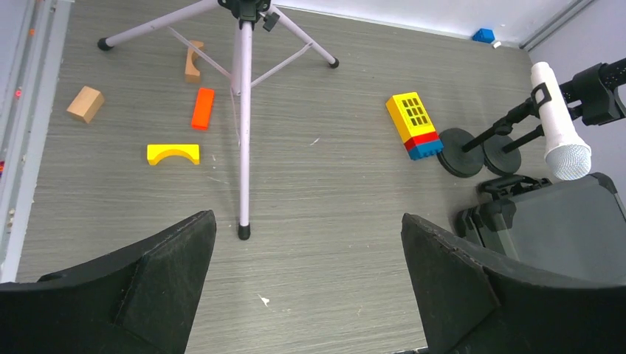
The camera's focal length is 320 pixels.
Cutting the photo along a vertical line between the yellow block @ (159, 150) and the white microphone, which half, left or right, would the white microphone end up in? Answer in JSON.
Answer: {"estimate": "right"}
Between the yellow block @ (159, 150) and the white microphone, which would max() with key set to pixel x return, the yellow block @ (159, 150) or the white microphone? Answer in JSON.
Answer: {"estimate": "the white microphone"}
